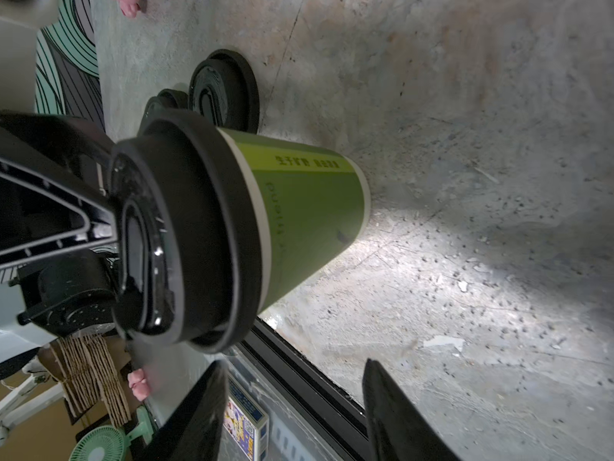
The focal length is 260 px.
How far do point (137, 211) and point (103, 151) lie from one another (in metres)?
0.079

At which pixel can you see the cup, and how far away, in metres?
(307, 215), 0.106 metres

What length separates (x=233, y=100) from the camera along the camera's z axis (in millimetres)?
200

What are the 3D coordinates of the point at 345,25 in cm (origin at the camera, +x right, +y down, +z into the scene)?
(2.2, -11.2, 15.2)

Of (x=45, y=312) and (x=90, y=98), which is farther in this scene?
(x=90, y=98)

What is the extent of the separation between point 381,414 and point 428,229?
3.96 inches

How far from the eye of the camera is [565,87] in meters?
0.104

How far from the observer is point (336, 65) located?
16.0 cm

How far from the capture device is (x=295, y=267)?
0.104 metres

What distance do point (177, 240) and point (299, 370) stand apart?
20.8 cm

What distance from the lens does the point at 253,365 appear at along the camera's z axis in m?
0.285

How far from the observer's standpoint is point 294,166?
4.24 inches

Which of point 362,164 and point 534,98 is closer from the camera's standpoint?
point 534,98

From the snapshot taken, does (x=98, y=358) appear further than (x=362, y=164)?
Yes

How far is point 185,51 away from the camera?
0.260m

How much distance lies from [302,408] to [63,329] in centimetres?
27.7

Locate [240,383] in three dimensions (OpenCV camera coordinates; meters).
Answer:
(-0.080, 0.169, 0.305)

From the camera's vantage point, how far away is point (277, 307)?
0.244m
